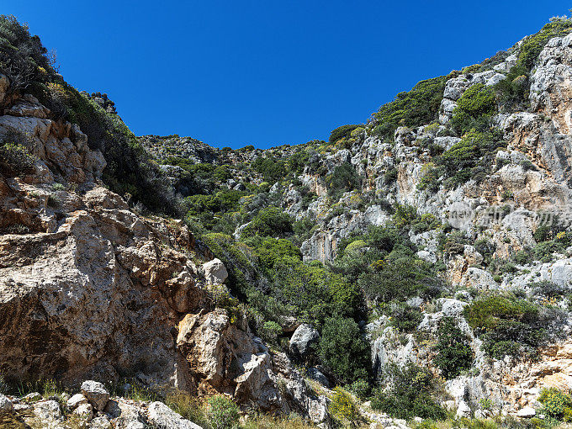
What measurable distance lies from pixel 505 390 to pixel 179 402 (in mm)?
12654

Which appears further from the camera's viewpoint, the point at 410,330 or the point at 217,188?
the point at 217,188

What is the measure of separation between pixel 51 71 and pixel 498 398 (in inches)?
907

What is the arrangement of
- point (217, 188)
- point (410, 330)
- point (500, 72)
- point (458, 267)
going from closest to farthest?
point (410, 330)
point (458, 267)
point (500, 72)
point (217, 188)

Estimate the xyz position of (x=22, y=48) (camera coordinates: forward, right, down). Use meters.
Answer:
(10.98, -9.40, -5.95)

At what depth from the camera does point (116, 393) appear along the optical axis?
6.77 meters

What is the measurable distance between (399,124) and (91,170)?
30.7 metres

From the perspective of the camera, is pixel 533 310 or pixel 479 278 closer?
pixel 533 310

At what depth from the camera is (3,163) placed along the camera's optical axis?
26.7 ft

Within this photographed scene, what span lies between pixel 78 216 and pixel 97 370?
13.3ft

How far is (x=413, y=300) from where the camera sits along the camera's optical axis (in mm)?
16649

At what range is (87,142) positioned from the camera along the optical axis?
40.0 feet

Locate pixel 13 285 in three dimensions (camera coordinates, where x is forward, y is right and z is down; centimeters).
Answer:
(619, -548, 143)

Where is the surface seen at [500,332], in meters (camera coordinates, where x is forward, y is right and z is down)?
(12.71, 9.64, 5.29)

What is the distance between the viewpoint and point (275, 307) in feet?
53.9

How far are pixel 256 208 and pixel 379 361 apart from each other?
84.5ft

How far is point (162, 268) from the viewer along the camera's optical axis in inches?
367

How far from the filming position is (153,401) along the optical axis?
6.59 m

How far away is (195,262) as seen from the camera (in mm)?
10953

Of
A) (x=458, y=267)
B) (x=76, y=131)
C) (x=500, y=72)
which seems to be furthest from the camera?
(x=500, y=72)

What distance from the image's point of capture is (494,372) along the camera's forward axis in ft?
39.8

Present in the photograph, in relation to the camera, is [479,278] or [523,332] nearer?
[523,332]

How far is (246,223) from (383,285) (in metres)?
19.7
